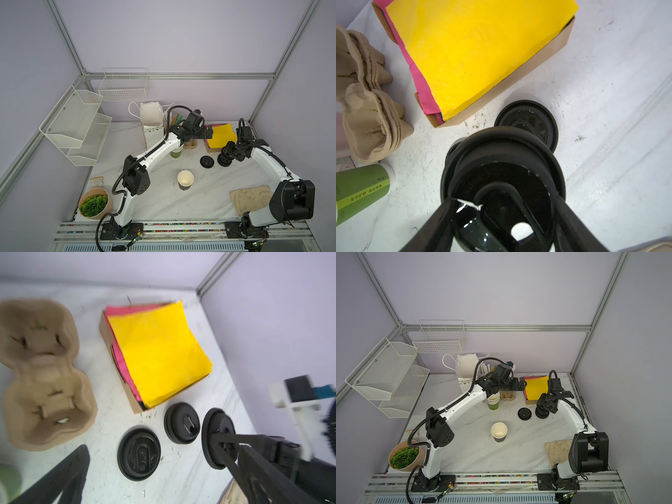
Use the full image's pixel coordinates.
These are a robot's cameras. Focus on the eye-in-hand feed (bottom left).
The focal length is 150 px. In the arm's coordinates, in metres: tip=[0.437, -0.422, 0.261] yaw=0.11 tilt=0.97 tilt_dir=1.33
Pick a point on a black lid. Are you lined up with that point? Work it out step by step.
Black lid: pixel (208, 441)
Where the gripper would land if it went straight down: (106, 446)
Gap right in the image ≈ 0.131 m
Gap up in the image ≈ 0.007 m
Image right, in the arm's axes = (cos(yaw), sin(yaw)) = (cos(0.11), sin(0.11)) = (0.994, 0.110)
Image up, in the arm's axes = (-sin(yaw), cos(yaw)) = (-0.110, 0.994)
Move = gap right * image right + gap up * image up = 0.131 * (0.994, 0.110) + 0.007 * (-0.110, 0.994) = (0.129, 0.021) m
Target = tip + move = (0.437, -0.422) + (0.129, 0.021) = (0.566, -0.401) m
Length of the move = sqrt(0.129^2 + 0.021^2) = 0.131 m
Lined up (within 0.02 m)? 0.131 >= 0.02, so no
